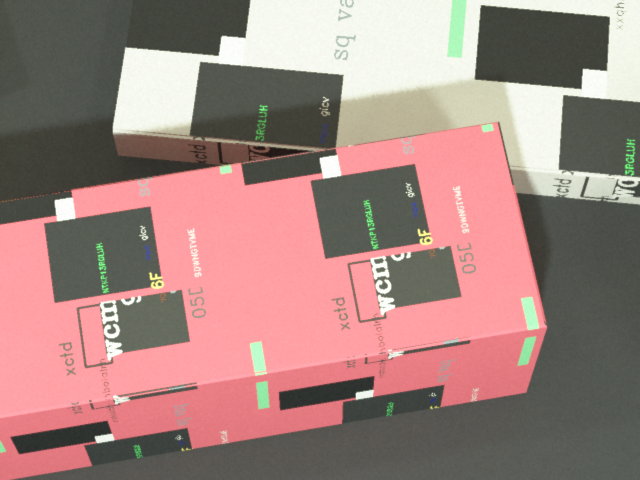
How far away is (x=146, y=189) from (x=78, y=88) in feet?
0.347

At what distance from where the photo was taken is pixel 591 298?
69.3 cm

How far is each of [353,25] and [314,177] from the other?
0.318 feet

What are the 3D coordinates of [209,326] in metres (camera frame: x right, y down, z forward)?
(-0.035, 0.027, 0.615)

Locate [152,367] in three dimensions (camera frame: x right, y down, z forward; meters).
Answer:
(-0.053, 0.040, 0.610)

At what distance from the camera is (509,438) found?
674 millimetres

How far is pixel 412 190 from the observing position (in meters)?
0.633

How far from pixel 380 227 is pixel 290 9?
0.121m

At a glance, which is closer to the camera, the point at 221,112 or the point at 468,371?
the point at 468,371

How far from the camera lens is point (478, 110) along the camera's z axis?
698mm

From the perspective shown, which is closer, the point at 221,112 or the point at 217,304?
the point at 217,304

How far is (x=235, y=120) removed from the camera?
2.286ft

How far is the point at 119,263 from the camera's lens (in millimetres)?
623

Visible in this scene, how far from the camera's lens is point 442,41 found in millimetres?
709

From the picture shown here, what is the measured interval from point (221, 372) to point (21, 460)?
0.086 m

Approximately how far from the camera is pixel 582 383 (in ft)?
2.235

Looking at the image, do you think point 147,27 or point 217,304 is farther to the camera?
point 147,27

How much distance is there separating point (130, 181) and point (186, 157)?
0.078 m

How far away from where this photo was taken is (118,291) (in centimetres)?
62.0

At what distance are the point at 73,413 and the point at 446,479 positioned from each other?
136mm

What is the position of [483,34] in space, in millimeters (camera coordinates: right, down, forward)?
(60, -75, 710)
